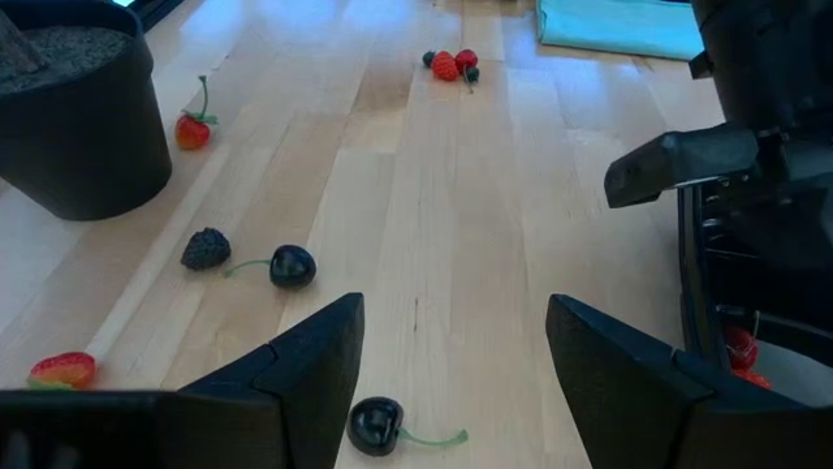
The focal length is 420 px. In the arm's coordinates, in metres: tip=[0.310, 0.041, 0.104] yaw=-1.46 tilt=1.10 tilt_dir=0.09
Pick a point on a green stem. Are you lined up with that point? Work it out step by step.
Green stem: pixel (439, 440)
Going straight down, the gripper lands at: (432, 450)
Offset right in the picture ≈ 0.002 m
Offset up in the picture ≈ 0.004 m
Picture right, in the arm's axes = (cos(yaw), sin(yaw)) = (cos(-1.46), sin(-1.46)) = (0.111, -0.994)
Picture up, in the arm's axes = (-sin(yaw), cos(yaw)) = (0.994, 0.111)
Move = offset right × picture right + offset up × picture up = 0.002 × (0.111, -0.994) + 0.004 × (0.994, 0.111) = (0.004, -0.002) m
Goal = tip + move = (0.310, 0.041) + (0.004, -0.002) = (0.314, 0.039) m
Length of the move = √(0.004² + (-0.002)²) = 0.004 m
Lined up (within 0.02 m)? 0.004 < 0.02, so yes
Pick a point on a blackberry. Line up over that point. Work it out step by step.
Blackberry: pixel (203, 248)
Going straight down, the gripper lands at: (432, 450)
Offset right in the picture ≈ -0.131 m
Offset up in the picture ≈ 0.100 m
Picture right, in the arm's axes = (cos(yaw), sin(yaw)) = (cos(-1.46), sin(-1.46)) = (0.111, -0.994)
Picture up, in the arm's axes = (-sin(yaw), cos(yaw)) = (0.994, 0.111)
Move = offset right × picture right + offset up × picture up = -0.131 × (0.111, -0.994) + 0.100 × (0.994, 0.111) = (0.085, 0.141) m
Goal = tip + move = (0.310, 0.041) + (0.085, 0.141) = (0.395, 0.182) m
Length of the move = √(0.085² + 0.141²) = 0.165 m
Lined up already (within 0.02 m)? 0.165 ≥ 0.02, so no
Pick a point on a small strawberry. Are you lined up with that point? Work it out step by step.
Small strawberry: pixel (193, 128)
Going straight down, the gripper lands at: (432, 450)
Offset right in the picture ≈ -0.176 m
Offset up in the picture ≈ 0.214 m
Picture right, in the arm's axes = (cos(yaw), sin(yaw)) = (cos(-1.46), sin(-1.46)) = (0.111, -0.994)
Picture up, in the arm's axes = (-sin(yaw), cos(yaw)) = (0.994, 0.111)
Move = offset right × picture right + offset up × picture up = -0.176 × (0.111, -0.994) + 0.214 × (0.994, 0.111) = (0.193, 0.199) m
Goal = tip + move = (0.310, 0.041) + (0.193, 0.199) = (0.503, 0.240) m
Length of the move = √(0.193² + 0.199²) = 0.277 m
Lined up (within 0.02 m)? 0.277 ≥ 0.02, so no
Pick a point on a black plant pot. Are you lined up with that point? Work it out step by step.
Black plant pot: pixel (78, 124)
Going straight down, the gripper lands at: (432, 450)
Offset right in the picture ≈ -0.188 m
Offset up in the picture ≈ 0.132 m
Picture right, in the arm's axes = (cos(yaw), sin(yaw)) = (cos(-1.46), sin(-1.46)) = (0.111, -0.994)
Picture up, in the arm's axes = (-sin(yaw), cos(yaw)) = (0.994, 0.111)
Move = offset right × picture right + offset up × picture up = -0.188 × (0.111, -0.994) + 0.132 × (0.994, 0.111) = (0.110, 0.202) m
Goal = tip + move = (0.310, 0.041) + (0.110, 0.202) = (0.420, 0.243) m
Length of the move = √(0.110² + 0.202²) = 0.230 m
Lined up (within 0.02 m)? 0.230 ≥ 0.02, so no
